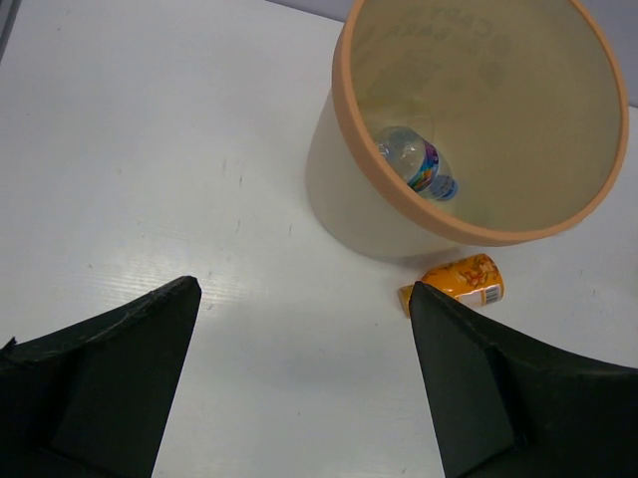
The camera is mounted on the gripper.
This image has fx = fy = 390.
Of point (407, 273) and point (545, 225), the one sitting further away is point (407, 273).
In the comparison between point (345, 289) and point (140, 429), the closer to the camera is point (140, 429).
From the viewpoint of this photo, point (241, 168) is forty-nine centimetres away.
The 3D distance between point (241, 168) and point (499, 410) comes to forty-five centimetres.
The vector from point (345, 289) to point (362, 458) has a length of twenty centimetres.
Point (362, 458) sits forty-six centimetres from the camera.
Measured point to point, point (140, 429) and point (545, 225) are twenty-nine centimetres apart.
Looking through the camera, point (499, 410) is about eight centimetres away.
